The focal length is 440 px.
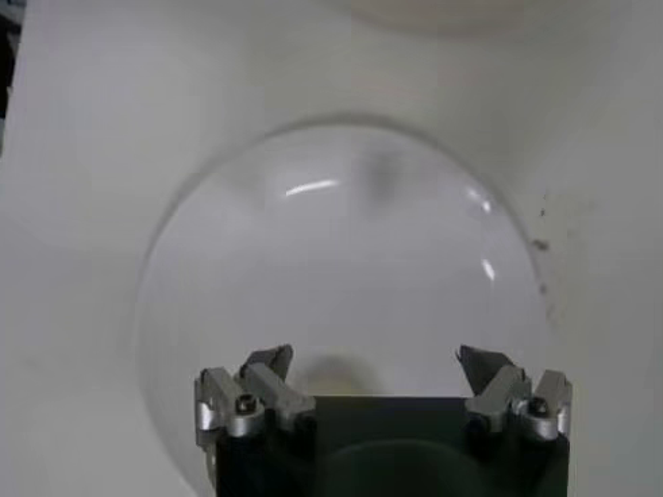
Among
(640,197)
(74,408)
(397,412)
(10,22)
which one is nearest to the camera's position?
(397,412)

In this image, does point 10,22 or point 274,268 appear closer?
point 274,268

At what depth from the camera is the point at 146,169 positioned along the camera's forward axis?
36.0 cm

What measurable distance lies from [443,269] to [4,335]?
13.47 inches

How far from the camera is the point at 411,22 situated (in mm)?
387

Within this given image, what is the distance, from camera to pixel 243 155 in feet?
1.139

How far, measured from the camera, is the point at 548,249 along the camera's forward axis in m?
0.385

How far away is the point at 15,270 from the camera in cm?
34.5

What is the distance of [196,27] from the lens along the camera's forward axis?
37.4 cm

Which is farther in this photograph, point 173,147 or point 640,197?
point 640,197

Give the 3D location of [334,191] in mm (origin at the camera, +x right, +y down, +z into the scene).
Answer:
(3, -47, 364)

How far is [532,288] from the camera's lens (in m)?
0.358

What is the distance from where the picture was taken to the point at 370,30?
1.262ft

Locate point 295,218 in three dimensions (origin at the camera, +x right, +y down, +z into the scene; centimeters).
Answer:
(-2.9, -2.5, 36.2)

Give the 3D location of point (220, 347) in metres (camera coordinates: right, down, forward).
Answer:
(-0.086, 0.078, 0.351)

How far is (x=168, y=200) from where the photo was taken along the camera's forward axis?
36.0 cm

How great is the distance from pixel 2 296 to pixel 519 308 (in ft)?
1.327

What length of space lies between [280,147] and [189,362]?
18.1 cm

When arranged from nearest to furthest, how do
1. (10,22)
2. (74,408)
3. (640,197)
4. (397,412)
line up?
(397,412)
(74,408)
(640,197)
(10,22)

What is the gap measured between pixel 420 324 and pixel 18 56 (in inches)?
15.19

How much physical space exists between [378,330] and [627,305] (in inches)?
9.13

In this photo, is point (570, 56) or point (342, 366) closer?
point (342, 366)

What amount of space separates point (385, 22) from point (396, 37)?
1.6cm
